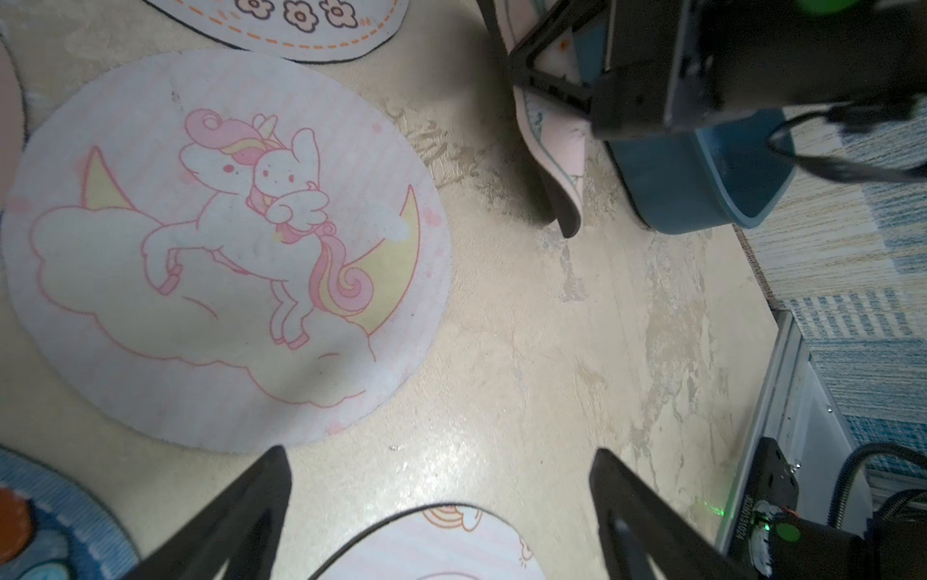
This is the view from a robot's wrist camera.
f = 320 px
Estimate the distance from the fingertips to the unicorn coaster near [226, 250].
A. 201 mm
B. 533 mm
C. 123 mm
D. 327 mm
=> C. 123 mm
